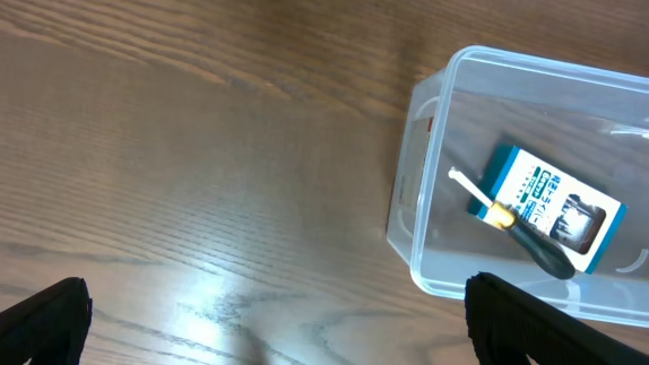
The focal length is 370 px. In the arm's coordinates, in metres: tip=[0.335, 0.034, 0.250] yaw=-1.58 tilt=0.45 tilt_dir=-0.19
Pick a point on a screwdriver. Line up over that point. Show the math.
Screwdriver: pixel (547, 253)
Spot straight below the gripper: (266, 192)
Gap right in the picture ≈ 0.269 m
Gap up in the picture ≈ -0.057 m
Picture right, in the arm's axes = (cos(yaw), sin(yaw)) = (cos(-1.58), sin(-1.58)) = (-0.009, -1.000)
Picture up, in the arm's axes = (-sin(yaw), cos(yaw)) = (1.000, -0.009)
Move = gap right × picture right + gap up × picture up = 0.269 × (-0.009, -1.000) + (-0.057) × (1.000, -0.009) = (-0.059, -0.268) m
Goal = tip + move = (0.335, 0.034) + (-0.059, -0.268) = (0.276, -0.234) m
Length of the move = √((-0.059)² + (-0.268)²) = 0.274 m
Lined up already (within 0.02 m)? 0.274 ≥ 0.02, so no
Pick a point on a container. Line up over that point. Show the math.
Container: pixel (564, 110)
Spot straight below the gripper: (266, 192)
Gap right in the picture ≈ 0.304 m
Gap up in the picture ≈ 0.085 m
Picture right, in the arm's axes = (cos(yaw), sin(yaw)) = (cos(-1.58), sin(-1.58)) = (-0.009, -1.000)
Picture up, in the arm's axes = (-sin(yaw), cos(yaw)) = (1.000, -0.009)
Move = gap right × picture right + gap up × picture up = 0.304 × (-0.009, -1.000) + 0.085 × (1.000, -0.009) = (0.082, -0.305) m
Goal = tip + move = (0.335, 0.034) + (0.082, -0.305) = (0.417, -0.271) m
Length of the move = √(0.082² + (-0.305)²) = 0.316 m
Lined up already (within 0.02 m)? 0.316 ≥ 0.02, so no
